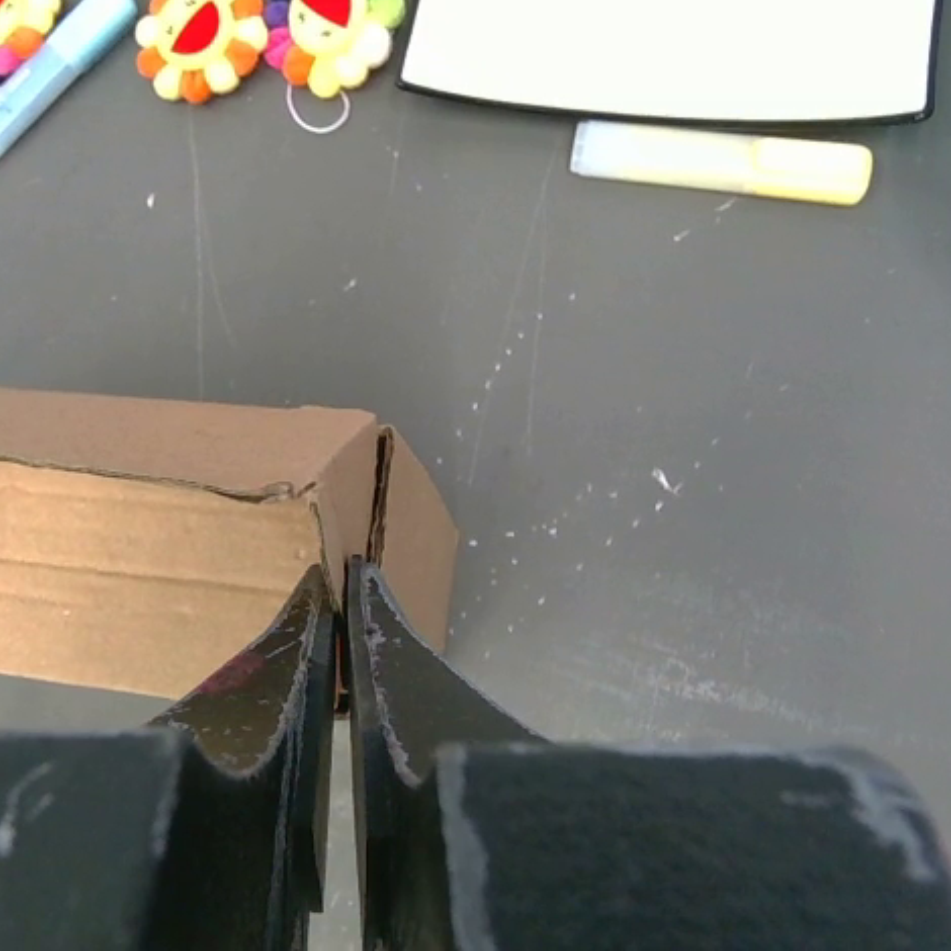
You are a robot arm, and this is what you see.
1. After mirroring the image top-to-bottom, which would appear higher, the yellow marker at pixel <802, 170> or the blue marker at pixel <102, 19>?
the yellow marker
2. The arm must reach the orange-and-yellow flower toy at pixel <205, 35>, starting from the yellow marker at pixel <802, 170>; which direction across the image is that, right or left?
left
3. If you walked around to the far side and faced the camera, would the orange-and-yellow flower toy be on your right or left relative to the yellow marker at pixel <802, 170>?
right
